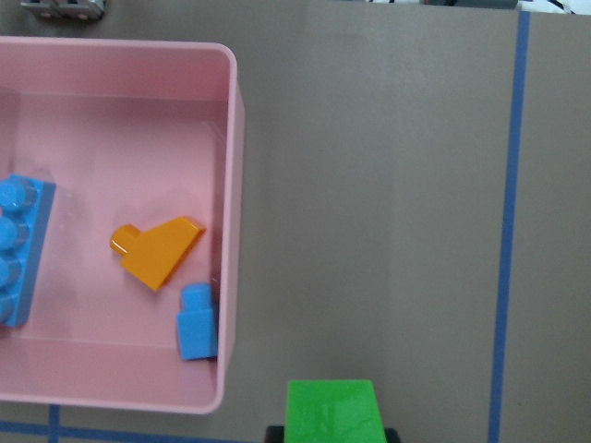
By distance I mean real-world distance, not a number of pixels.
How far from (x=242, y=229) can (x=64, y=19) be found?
0.819 feet

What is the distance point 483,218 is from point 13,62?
398mm

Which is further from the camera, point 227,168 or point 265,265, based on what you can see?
point 265,265

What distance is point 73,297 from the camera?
0.385 m

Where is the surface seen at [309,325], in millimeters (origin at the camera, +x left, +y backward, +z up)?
(-12, -379, -94)

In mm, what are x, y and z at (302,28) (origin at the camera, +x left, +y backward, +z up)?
(-5, -381, 172)

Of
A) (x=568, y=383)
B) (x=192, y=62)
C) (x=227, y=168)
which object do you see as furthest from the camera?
(x=568, y=383)

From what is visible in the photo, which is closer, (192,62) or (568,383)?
(192,62)

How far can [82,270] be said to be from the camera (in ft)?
1.262

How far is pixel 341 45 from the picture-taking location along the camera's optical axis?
38.0 cm

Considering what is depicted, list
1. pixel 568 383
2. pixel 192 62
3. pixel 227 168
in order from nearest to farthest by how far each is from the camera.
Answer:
1. pixel 227 168
2. pixel 192 62
3. pixel 568 383

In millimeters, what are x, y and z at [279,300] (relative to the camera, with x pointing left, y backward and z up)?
(15, -380, -72)

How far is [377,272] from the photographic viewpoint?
0.378 meters

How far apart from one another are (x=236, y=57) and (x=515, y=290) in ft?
1.054

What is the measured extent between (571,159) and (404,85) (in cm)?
15.9

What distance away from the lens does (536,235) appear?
0.374 metres

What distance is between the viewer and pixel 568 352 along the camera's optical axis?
37.2 cm

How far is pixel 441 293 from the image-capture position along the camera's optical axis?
0.376m

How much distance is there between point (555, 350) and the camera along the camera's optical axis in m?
0.373

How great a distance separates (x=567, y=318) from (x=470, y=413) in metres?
0.119

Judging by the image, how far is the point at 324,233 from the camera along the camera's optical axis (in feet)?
1.244

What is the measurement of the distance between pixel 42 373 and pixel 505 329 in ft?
1.242
